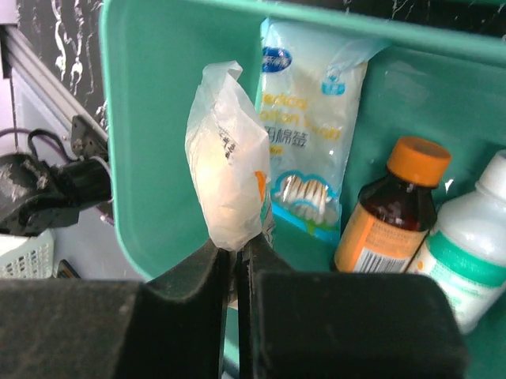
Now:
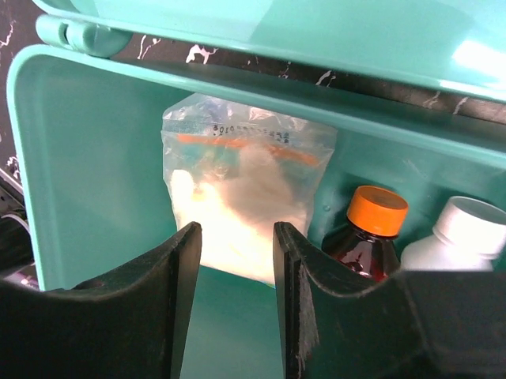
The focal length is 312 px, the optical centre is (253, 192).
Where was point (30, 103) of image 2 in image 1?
[116, 34]
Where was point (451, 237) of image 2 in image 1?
[495, 190]
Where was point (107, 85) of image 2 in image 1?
[177, 25]
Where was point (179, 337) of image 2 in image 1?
on the gripper
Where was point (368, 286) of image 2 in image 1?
on the gripper
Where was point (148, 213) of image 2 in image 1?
hidden
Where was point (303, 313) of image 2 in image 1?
on the gripper
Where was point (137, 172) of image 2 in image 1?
hidden
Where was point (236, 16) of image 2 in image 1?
out of view
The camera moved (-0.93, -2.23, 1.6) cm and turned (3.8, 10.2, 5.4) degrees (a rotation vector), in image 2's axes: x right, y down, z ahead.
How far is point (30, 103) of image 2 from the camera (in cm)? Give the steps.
In image 1: (116, 34)
Lens distortion: small
Corrected for the turn = (116, 34) rotated by (-3.8, -10.2, -5.4) degrees = (34, 61)
Shift in y = 61 − 103 = -42 px
Pixels from centre = 61 − 192 = -131 px
Depth = (focal length × move down − pixels from centre × move ahead) ÷ shift = (312 × (-2.23) − (-131) × 1.6) ÷ (-42) = (-695.76 − (-209.6)) ÷ (-42) = -486.16 ÷ (-42) = 11.6 cm
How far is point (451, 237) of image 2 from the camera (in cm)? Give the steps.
In image 1: (495, 190)
Lens distortion: small
Corrected for the turn = (495, 190) rotated by (-3.8, -10.2, -5.4) degrees = (416, 192)
Shift in y = 192 − 237 = -45 px
Pixels from centre = 192 − 192 = 0 px
Depth = (focal length × move down − pixels from centre × move ahead) ÷ shift = (312 × (-2.23) − 0 × 1.6) ÷ (-45) = (-695.76 − 0) ÷ (-45) = -695.76 ÷ (-45) = 15.5 cm
